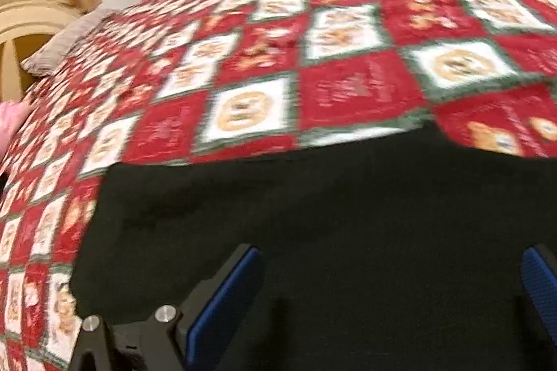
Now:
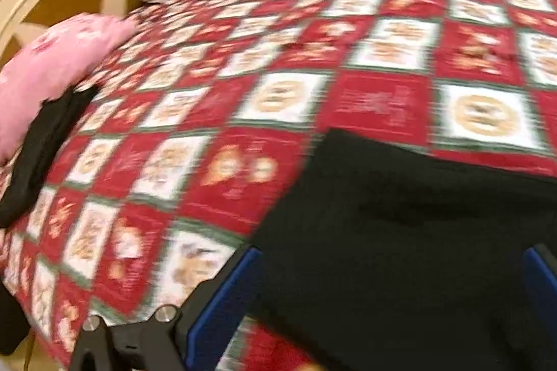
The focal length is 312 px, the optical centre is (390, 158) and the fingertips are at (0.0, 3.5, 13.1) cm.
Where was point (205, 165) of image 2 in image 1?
[63, 219]
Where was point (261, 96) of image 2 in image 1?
[96, 149]
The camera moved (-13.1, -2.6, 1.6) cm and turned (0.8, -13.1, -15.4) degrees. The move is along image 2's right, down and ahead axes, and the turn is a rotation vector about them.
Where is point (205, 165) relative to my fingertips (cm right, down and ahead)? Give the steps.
Same point in image 1: (63, 219)
Lens distortion: too large to triangulate
Depth ≈ 22.6 cm
Right of the camera ≈ -15.3 cm
Down from the camera ≈ 0.6 cm
From the fingertips = (right, down, depth) - fingertips = (-15.3, 0.6, 22.6) - (0.0, 3.5, 13.1) = (-15.3, -2.9, 9.5) cm
Between the fingers? no
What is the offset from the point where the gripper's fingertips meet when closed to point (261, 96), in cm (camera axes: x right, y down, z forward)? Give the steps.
Same point in image 1: (96, 149)
Lens distortion: too large to triangulate
Depth ≈ 29.0 cm
Right of the camera ≈ -12.9 cm
Down from the camera ≈ -6.3 cm
From the fingertips = (right, down, depth) - fingertips = (-12.9, -6.3, 29.0) - (0.0, 3.5, 13.1) = (-12.9, -9.8, 15.9) cm
Between the fingers? no
